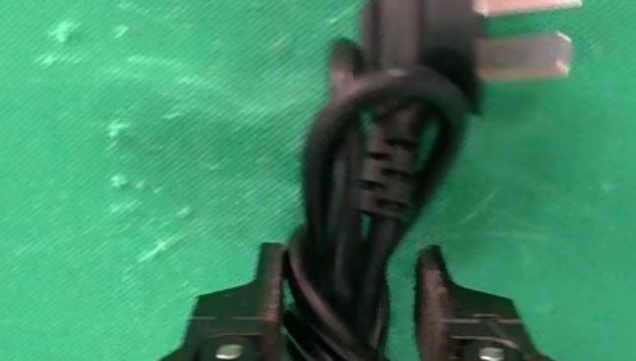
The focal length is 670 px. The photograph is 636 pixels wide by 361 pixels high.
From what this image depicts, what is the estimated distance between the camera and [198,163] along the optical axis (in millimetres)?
218

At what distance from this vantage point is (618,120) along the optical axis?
0.206 meters

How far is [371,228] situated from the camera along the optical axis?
0.587 ft

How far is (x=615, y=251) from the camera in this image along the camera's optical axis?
212mm

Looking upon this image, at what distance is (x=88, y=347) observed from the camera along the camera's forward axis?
9.07 inches

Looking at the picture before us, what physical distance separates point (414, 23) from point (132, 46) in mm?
92

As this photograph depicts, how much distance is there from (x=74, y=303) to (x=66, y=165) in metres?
0.048

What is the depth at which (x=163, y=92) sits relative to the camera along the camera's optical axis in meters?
0.215

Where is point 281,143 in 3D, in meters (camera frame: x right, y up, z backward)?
(-0.011, 0.011, -0.215)

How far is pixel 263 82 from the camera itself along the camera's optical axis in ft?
0.697

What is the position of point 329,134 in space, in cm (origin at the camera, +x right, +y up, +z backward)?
(0.3, 1.1, -17.4)

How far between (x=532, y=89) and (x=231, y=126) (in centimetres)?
9.3

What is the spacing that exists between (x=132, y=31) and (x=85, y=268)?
8.0 centimetres

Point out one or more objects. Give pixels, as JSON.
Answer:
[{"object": "power cord", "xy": [360, 223]}]

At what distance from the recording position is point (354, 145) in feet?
0.579
